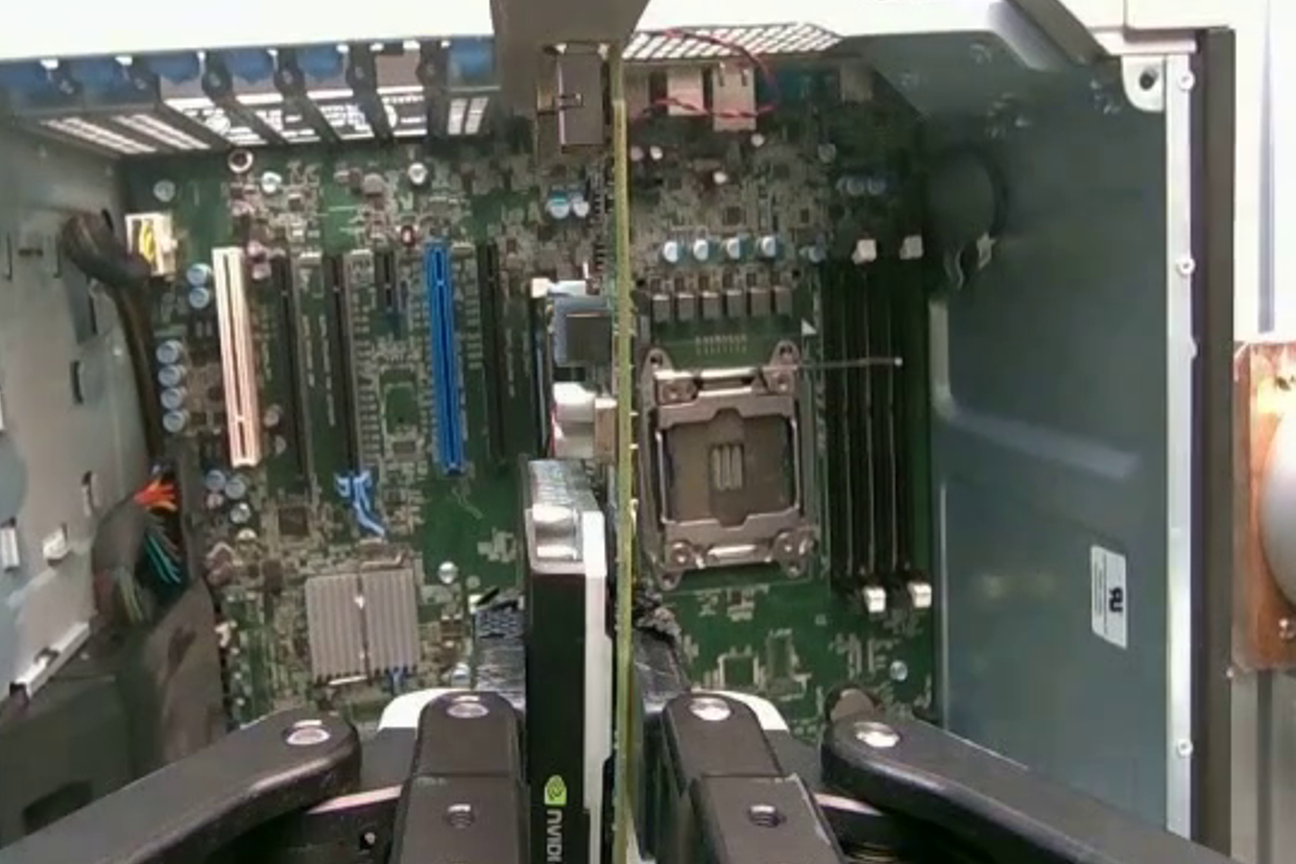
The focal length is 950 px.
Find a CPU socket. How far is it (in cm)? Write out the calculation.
Location: (728, 481)
Edges: (722, 371), (733, 566)
Span in pixels = √((733 - 722)² + (566 - 371)²) = 195 px
True span ≈ 8.3 cm
Depth = focal length · true span / span in pixels = 950 · 8.3 / 195 = 40.4 cm
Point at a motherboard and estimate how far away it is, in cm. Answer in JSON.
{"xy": [387, 322], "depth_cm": 38.5}
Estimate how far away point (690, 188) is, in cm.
39.1
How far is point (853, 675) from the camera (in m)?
0.416
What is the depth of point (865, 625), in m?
0.414
